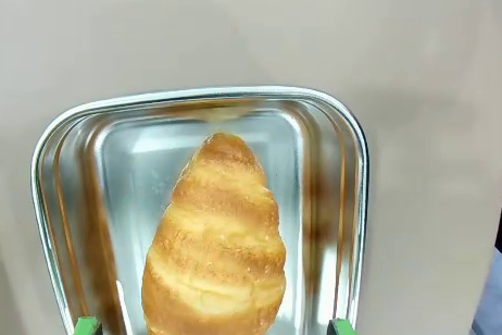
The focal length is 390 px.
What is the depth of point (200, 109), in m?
0.177
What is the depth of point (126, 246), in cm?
20.5
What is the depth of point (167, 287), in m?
0.163
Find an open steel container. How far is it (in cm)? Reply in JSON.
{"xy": [342, 274], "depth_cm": 16.6}
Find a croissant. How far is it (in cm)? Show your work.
Location: (215, 258)
Edge pixels: (152, 243), (282, 297)
Size in the image = sqrt((282 - 152)^2 + (297 - 243)^2) = 141 px
Real size ≈ 6.3 cm
Depth = focal length * real size / size in the image = 390 * 6.3 / 141 = 17.4 cm
